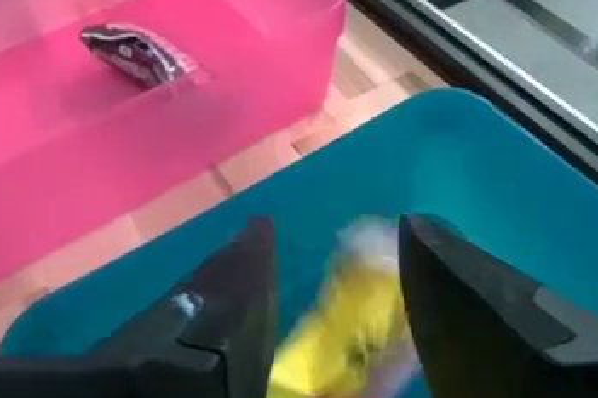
[INFO] lateral correction for the teal bin near (x=443, y=160): right
[INFO] the teal bin near (x=443, y=160) forward separation from the fingertips along the gripper's axis (inches): 5
